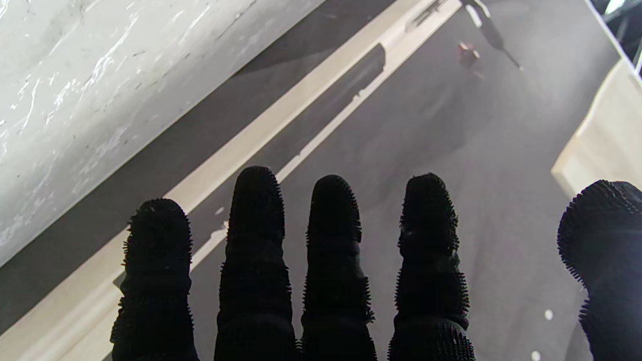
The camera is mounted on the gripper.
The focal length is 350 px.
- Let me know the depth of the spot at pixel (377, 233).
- 61.3 cm.
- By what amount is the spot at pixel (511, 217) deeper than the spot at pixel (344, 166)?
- 10.3 cm.
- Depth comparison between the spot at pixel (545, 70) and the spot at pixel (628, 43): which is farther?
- The spot at pixel (628, 43).
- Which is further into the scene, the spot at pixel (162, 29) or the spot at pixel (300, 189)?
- The spot at pixel (300, 189).
